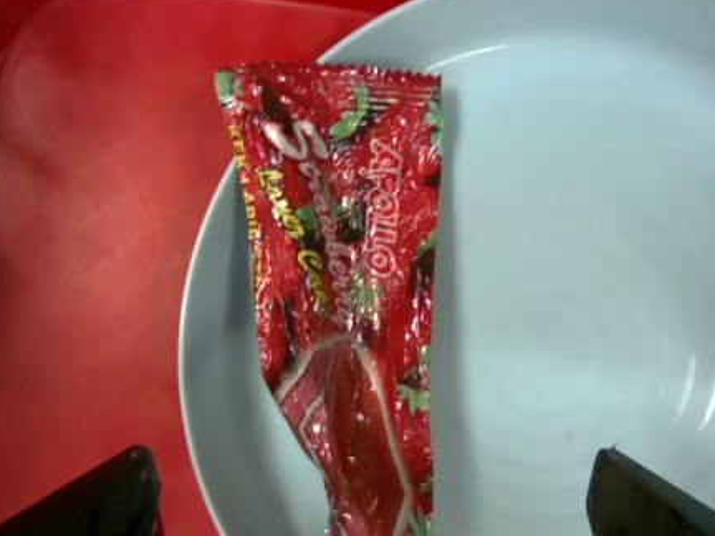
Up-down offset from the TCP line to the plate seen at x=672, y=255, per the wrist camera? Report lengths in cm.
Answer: 1.9 centimetres up
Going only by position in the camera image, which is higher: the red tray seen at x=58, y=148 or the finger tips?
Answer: the red tray seen at x=58, y=148
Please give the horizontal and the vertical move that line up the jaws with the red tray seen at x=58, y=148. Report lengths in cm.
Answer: 9.0 centimetres left, 4.1 centimetres up
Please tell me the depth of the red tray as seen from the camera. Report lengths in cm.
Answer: around 15.3 centimetres
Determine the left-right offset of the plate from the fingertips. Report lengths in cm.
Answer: 7.6 centimetres right
